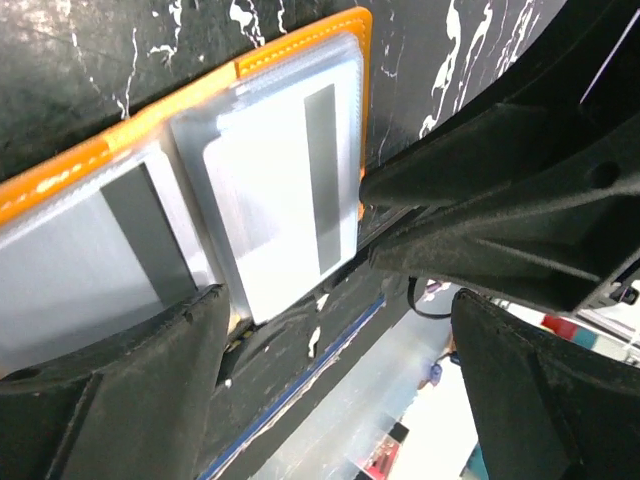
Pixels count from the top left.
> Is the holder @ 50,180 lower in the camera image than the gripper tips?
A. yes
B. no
B
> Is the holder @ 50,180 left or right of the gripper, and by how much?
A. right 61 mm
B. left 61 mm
B
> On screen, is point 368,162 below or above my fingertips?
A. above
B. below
A
